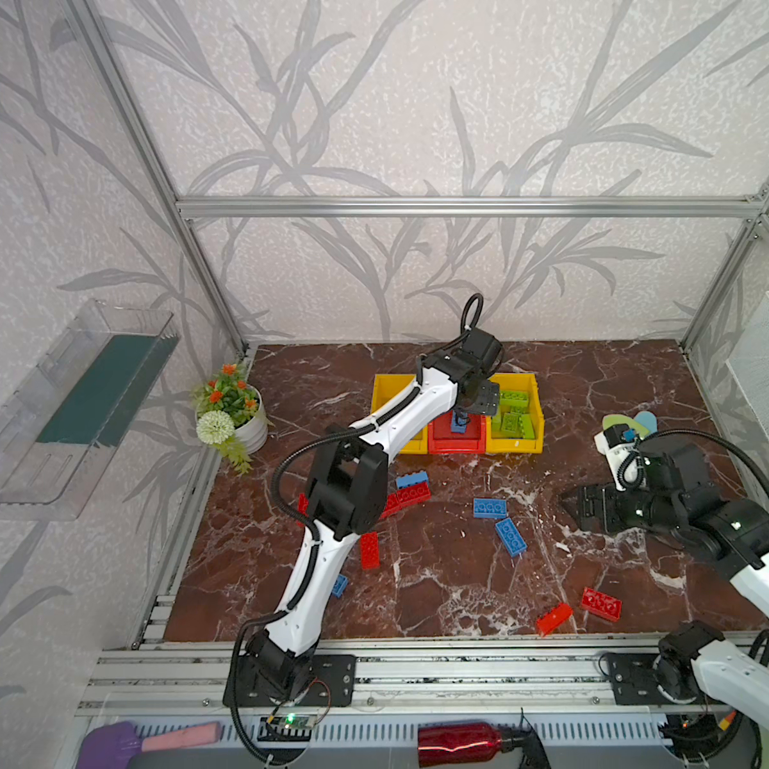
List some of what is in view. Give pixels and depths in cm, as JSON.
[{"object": "green lego long", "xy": [516, 425], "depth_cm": 103.3}, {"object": "blue lego", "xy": [492, 508], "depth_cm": 92.5}, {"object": "red lego studs up", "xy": [370, 561], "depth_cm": 85.6}, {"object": "blue lego", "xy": [513, 539], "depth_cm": 87.8}, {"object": "artificial orange flower plant", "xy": [225, 405], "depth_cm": 92.4}, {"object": "red bottle", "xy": [438, 742], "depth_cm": 66.5}]
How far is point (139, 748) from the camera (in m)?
0.68
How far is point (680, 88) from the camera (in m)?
0.82
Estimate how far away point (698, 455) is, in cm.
55.7
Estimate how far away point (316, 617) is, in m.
0.66
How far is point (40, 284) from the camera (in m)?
0.67
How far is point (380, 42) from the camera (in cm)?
76.6
